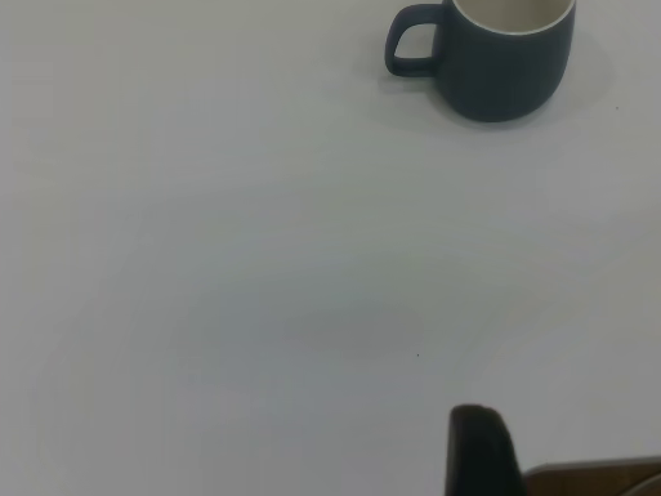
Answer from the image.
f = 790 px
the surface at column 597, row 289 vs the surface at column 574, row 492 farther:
surface at column 574, row 492
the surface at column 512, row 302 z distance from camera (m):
0.497
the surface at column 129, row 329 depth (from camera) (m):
0.499
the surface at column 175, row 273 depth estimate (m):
0.516
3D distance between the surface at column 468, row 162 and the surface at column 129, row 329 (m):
0.252
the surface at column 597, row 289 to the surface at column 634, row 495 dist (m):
0.980
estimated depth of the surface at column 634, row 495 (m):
1.326
